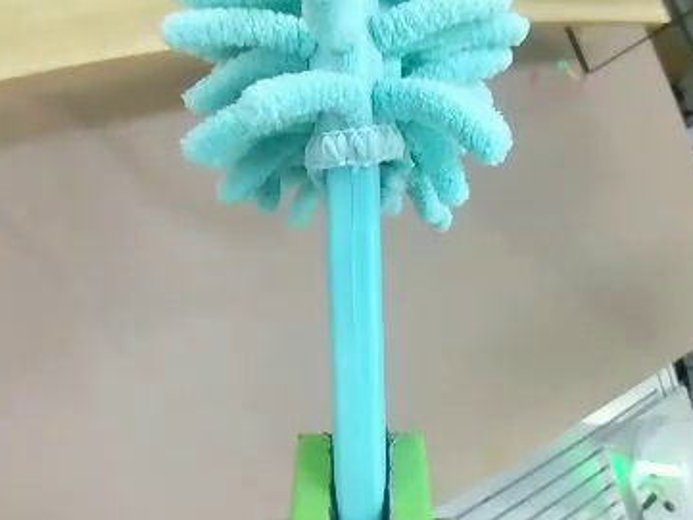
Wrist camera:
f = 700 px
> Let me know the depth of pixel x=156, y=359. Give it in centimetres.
About 58.0 centimetres from the camera.
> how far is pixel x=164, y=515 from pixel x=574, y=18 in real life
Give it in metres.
Best guess: 0.644 metres.
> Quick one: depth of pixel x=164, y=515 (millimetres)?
Roughly 550 millimetres.
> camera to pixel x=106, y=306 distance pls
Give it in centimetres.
Pixel x=106, y=306 sits about 57.1 centimetres away.
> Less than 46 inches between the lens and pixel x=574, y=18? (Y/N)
Y
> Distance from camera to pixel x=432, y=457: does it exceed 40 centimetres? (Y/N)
Y
